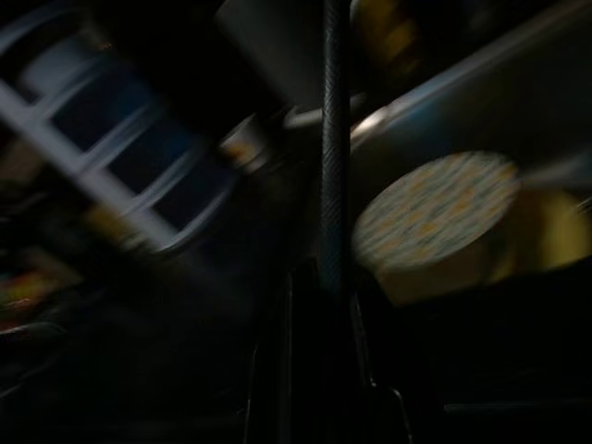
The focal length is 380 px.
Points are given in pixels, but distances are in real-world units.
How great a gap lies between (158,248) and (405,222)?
0.466 meters

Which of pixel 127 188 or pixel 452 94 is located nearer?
pixel 452 94

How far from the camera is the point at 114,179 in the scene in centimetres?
65.2

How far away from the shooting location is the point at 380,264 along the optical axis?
1.418 ft

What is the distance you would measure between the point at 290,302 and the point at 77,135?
663mm

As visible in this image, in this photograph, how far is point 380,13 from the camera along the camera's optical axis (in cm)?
54.3

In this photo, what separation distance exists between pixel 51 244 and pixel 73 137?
420 millimetres

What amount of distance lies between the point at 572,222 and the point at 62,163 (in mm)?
726

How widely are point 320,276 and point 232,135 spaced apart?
649mm

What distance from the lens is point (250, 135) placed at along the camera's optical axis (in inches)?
27.74

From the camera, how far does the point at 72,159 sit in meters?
0.627

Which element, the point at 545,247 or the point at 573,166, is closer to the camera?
the point at 545,247

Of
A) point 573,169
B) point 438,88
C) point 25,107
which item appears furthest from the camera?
point 25,107

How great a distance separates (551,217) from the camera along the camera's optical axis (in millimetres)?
376

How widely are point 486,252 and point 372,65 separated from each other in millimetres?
379

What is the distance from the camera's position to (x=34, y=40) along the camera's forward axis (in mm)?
570

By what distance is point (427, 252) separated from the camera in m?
0.396

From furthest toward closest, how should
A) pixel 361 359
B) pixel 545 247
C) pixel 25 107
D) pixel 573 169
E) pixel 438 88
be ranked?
pixel 25 107
pixel 438 88
pixel 573 169
pixel 545 247
pixel 361 359

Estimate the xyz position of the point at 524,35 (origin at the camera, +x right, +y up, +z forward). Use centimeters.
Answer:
(28.5, 22.1, 45.5)

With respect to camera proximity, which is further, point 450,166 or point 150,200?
point 150,200

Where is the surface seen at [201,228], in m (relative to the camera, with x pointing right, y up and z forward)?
(-0.175, -0.025, 0.704)

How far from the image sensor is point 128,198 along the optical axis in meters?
0.665

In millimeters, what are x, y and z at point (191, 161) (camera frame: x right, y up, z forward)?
(-186, 99, 680)
